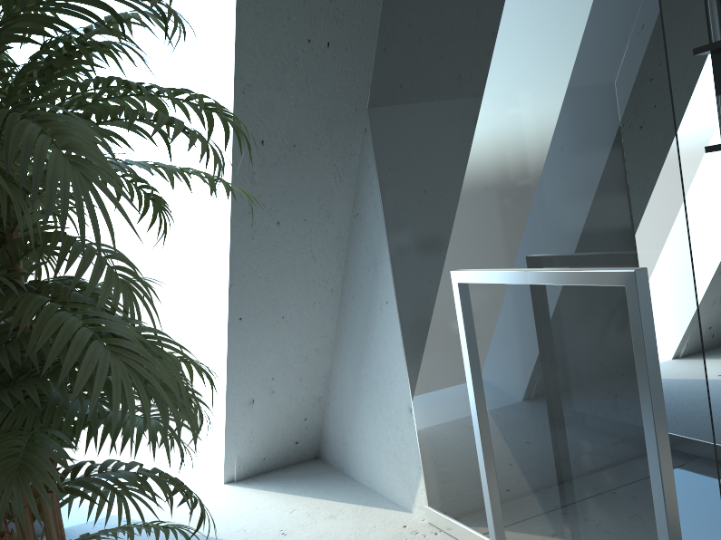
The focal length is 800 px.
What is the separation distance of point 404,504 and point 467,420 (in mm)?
645

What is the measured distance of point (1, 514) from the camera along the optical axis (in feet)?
3.20

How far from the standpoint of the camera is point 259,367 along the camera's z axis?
306cm

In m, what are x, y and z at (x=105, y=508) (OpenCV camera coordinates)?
(-1.05, 0.98, 3.26)

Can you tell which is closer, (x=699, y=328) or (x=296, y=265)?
(x=699, y=328)

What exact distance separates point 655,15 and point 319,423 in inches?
93.1

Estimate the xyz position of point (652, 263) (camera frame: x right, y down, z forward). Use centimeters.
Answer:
(56, -1, 156)

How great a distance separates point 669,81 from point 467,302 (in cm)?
73

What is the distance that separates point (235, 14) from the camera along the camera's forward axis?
2.19m

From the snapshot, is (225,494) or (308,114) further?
(225,494)

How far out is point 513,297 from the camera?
1.99 meters

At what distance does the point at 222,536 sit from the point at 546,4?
2040mm

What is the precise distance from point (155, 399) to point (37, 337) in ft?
0.57

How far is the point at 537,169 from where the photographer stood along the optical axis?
1828mm

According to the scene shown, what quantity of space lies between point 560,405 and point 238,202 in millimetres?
1206

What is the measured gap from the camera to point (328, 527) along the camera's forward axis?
2.73 meters

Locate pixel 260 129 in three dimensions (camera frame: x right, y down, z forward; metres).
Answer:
(-0.30, -0.43, 2.43)

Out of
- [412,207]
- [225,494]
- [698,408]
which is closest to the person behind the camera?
[698,408]

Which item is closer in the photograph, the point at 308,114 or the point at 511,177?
the point at 511,177

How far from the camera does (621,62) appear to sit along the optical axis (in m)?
1.55

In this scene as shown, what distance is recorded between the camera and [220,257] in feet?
9.11

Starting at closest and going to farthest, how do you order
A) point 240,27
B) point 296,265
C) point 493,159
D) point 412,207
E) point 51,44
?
point 51,44
point 493,159
point 240,27
point 412,207
point 296,265

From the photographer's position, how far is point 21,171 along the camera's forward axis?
96cm
